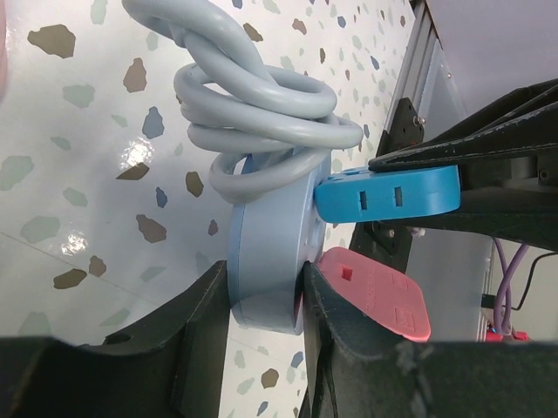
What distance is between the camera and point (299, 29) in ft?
0.961

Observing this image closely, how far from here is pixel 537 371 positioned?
3.2 centimetres

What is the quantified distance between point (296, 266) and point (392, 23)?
0.436 metres

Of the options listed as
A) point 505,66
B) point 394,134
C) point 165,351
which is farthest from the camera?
point 505,66

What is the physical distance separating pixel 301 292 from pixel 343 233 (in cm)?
20.6

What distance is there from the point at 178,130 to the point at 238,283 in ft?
0.380

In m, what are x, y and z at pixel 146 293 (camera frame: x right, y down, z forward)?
(-0.076, 0.045, 0.185)

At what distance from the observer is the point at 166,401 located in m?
0.064

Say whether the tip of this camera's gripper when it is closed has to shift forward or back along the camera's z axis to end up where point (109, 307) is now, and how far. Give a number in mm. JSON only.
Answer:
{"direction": "forward", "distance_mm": 23}

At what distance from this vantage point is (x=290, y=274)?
124 mm

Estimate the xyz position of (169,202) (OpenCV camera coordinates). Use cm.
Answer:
(-6.7, -0.5, 19.7)

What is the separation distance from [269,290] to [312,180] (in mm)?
44

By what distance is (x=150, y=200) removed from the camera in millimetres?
189

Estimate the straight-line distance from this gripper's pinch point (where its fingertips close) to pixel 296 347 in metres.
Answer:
0.157

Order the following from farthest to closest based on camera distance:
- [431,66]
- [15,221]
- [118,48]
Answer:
[431,66] > [118,48] > [15,221]

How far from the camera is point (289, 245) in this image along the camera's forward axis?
12.2 cm

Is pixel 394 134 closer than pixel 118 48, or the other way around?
pixel 118 48

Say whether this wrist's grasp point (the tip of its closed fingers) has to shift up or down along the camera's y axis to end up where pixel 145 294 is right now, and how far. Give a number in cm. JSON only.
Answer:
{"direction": "down", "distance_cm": 2.1}

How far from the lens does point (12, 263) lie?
0.468ft

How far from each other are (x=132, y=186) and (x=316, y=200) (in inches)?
4.15

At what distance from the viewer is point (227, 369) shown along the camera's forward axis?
0.739 ft

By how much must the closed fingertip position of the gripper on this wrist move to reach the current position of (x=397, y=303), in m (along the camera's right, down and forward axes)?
(0.059, 0.017, 0.005)

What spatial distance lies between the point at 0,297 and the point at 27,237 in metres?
0.026

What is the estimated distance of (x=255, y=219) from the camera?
0.124m

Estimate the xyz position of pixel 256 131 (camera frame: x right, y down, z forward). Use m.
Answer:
(-0.008, -0.023, 0.097)

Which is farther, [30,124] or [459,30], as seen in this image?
[459,30]
